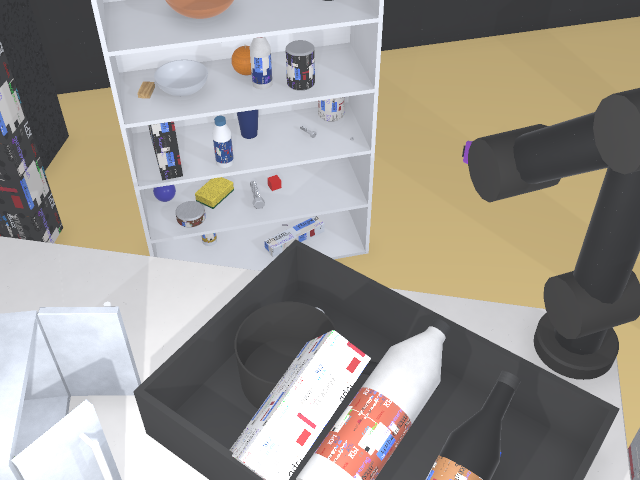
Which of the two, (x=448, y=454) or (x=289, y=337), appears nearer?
(x=448, y=454)

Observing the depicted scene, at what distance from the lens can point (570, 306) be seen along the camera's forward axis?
1205mm

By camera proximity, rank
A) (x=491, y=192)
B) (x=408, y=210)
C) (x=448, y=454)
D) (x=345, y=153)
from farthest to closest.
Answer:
1. (x=408, y=210)
2. (x=345, y=153)
3. (x=491, y=192)
4. (x=448, y=454)

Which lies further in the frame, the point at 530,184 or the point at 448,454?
the point at 530,184

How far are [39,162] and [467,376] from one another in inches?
62.14

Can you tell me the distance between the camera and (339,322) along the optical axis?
1377 mm

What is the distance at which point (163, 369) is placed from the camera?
3.816 ft

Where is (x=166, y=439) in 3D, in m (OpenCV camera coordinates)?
(-0.238, 0.309, 1.174)

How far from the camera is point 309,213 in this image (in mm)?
2246

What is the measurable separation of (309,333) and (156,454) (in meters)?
0.33

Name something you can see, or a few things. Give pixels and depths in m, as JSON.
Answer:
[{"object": "bottle", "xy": [381, 410], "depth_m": 1.038}]

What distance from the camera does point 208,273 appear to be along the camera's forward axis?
1468mm

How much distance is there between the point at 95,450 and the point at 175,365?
0.697 ft

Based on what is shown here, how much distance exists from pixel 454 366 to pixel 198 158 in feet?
3.60

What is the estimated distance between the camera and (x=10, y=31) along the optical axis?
7.848 ft

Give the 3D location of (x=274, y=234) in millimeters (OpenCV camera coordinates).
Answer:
(-149, -18, 2475)

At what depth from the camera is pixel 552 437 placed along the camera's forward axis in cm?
120.9

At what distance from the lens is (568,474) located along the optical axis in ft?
3.82
